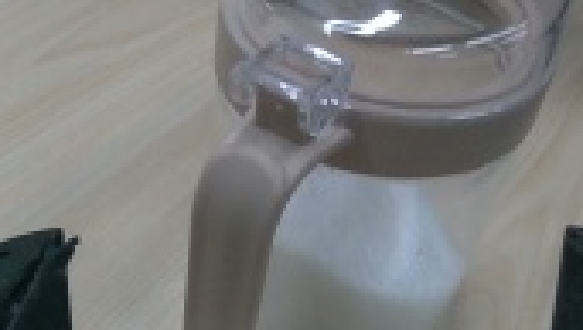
- In the actual world, the spot at <404, 222> is how far from the spot at <63, 222>? Answer in meters.
- 0.117 metres
- what is distance between the spot at <427, 301> and the spot at <492, 83>
Answer in meters.
- 0.074 metres
- What's the camera's distance to the spot at <404, 222>? Answer in meters.
- 0.181 metres
- Tell me which of the spot at <63, 222> and the spot at <492, 83> sits nearer to the lens.
- the spot at <492, 83>
- Camera-to-spot at <427, 301> range? Answer in meters.
- 0.209 metres
- How far does the spot at <376, 90> sit from the spot at <489, 35>? Answer in meters.
- 0.039 metres
- closest to cam between the spot at <376, 90> and the spot at <178, 137>?
- the spot at <376, 90>
- How far is the spot at <489, 35> from me, looking through this camera? Answer in meters.
- 0.175 metres
